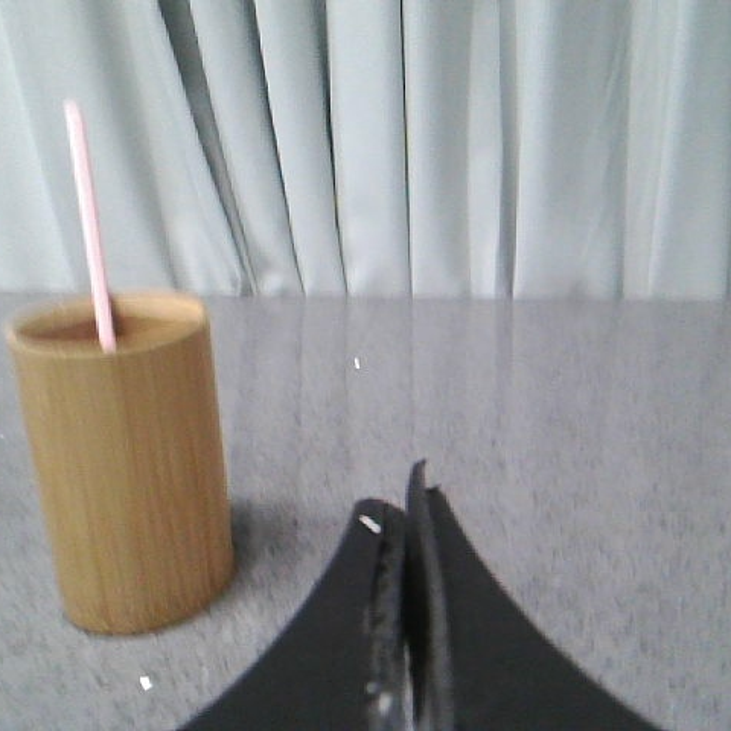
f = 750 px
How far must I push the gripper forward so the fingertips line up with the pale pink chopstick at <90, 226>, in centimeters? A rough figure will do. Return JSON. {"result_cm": 25}
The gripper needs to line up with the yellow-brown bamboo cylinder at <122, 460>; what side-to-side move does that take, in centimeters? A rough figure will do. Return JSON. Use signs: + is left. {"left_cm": 11}
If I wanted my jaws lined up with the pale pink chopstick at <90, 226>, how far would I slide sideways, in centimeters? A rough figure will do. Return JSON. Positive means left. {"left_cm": 14}
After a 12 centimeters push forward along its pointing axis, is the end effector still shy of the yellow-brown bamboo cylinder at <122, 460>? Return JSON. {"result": true}
